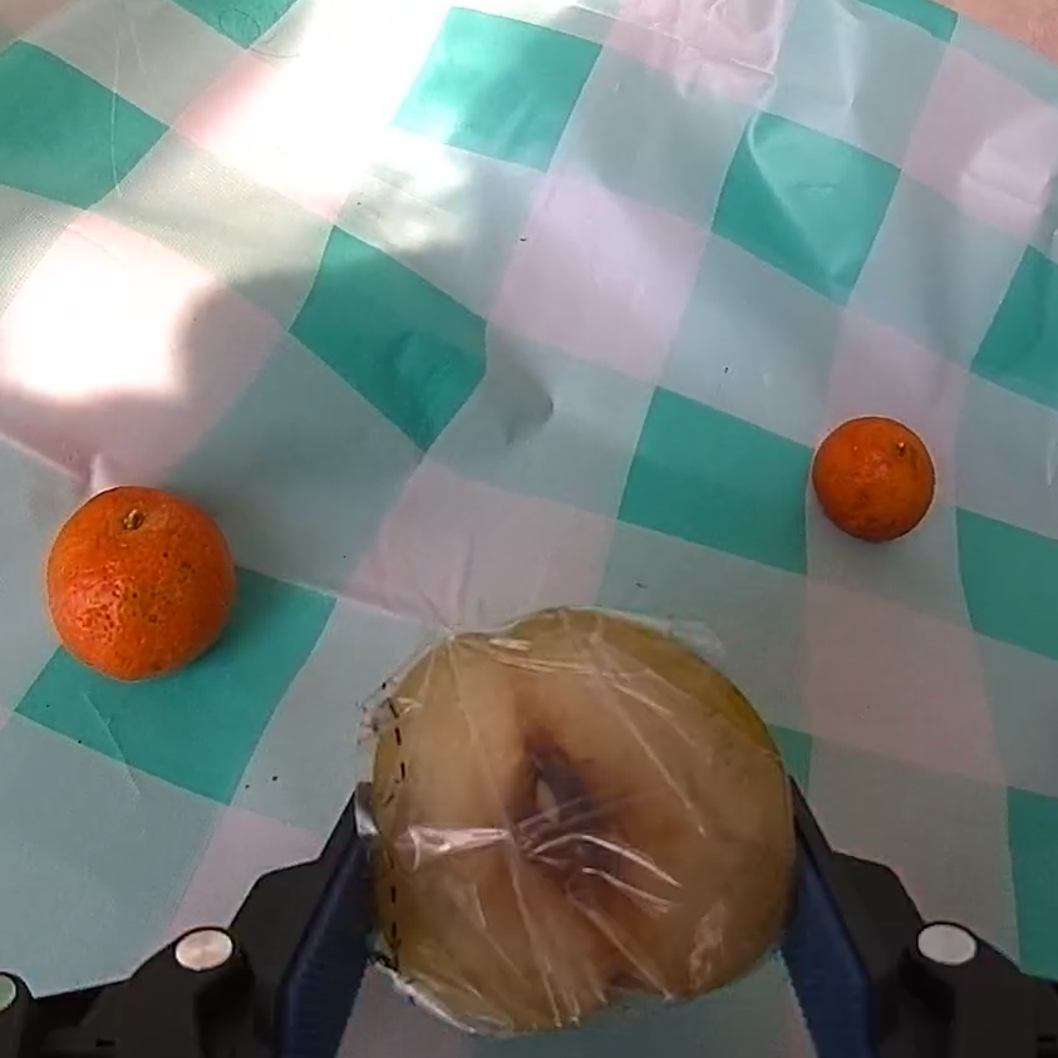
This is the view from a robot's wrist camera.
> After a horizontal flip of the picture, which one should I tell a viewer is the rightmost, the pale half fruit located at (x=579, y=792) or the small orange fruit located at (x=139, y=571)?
the small orange fruit
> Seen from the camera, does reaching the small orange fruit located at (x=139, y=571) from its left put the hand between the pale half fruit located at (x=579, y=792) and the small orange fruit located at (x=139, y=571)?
no
